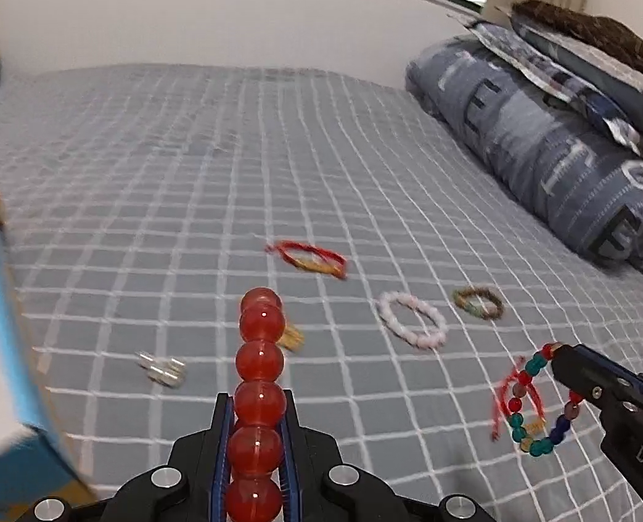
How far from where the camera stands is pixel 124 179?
0.511 meters

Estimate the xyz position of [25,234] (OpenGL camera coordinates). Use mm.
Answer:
(-351, 46, -356)

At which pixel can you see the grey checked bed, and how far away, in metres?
(193, 188), 0.519 metres

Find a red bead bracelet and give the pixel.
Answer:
[258, 357]

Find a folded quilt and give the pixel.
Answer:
(563, 157)

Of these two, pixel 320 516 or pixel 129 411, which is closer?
pixel 320 516

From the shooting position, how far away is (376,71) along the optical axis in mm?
1183

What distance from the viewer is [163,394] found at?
247mm

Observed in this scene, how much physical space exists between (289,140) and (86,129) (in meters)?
0.445

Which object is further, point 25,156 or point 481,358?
point 25,156

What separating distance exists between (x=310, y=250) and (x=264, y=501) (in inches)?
14.23

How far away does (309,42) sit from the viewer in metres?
1.087

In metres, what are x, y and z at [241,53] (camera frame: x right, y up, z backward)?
(-0.220, 0.675, -1.069)

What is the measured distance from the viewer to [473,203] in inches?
27.54

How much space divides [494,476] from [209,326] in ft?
0.898

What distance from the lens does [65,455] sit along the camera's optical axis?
13.1 centimetres

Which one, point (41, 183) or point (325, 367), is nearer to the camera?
point (325, 367)

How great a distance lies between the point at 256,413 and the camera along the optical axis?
0.302 feet

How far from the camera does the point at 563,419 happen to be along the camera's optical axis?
158 mm

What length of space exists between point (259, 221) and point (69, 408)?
317 mm
